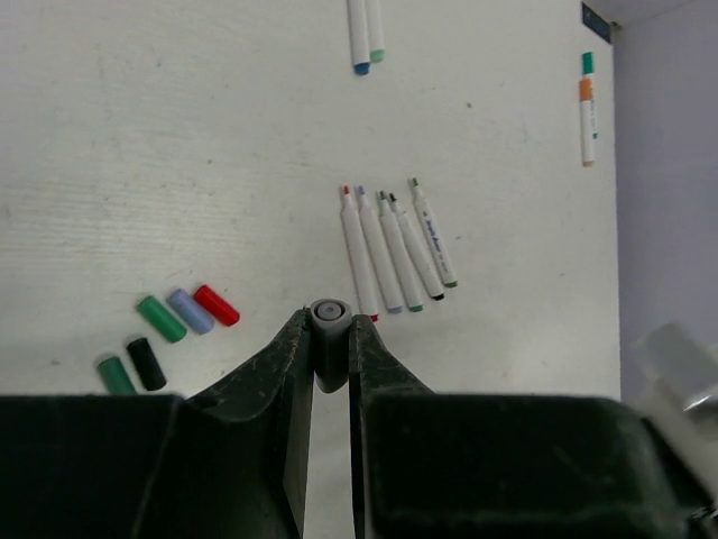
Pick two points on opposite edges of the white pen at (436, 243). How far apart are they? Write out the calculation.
Actual size ~ 11.1 cm
Endpoints: (412, 178), (452, 287)
Apparent size = sqrt((452 - 412)**2 + (287 - 178)**2) = 116 px
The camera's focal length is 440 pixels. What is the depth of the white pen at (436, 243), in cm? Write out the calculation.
Distance from the camera = focal length * actual size / apparent size = 440 * 11.1 / 116 = 42.1 cm
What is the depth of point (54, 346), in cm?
23.2
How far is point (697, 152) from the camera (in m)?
0.660
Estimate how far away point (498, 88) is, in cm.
49.3
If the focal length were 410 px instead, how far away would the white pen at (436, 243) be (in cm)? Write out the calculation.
Distance from the camera = focal length * actual size / apparent size = 410 * 11.1 / 116 = 39.2 cm
